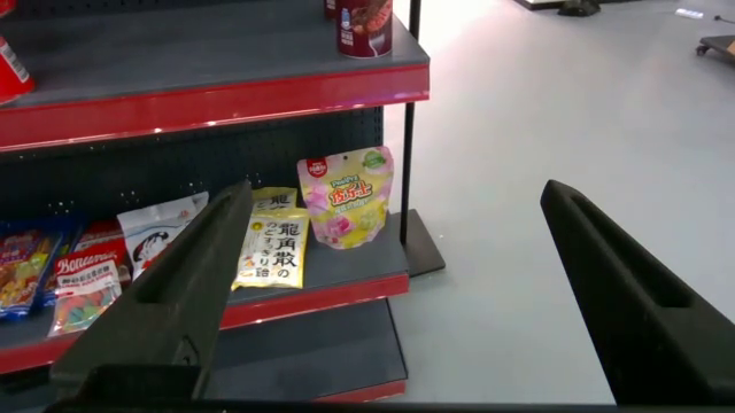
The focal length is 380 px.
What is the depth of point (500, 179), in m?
1.697
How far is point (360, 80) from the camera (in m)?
0.413
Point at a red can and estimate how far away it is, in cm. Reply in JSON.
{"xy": [18, 80], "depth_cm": 37.4}
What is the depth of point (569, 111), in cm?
205.1
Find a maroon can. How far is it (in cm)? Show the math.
Position in the image: (371, 23)
Edge pixels: (338, 29), (392, 29)
Apparent size = 392 - 338 = 54 px
True size ~ 5.9 cm
Distance from the camera = focal length * true size / apparent size = 380 * 5.9 / 54 = 41.5 cm
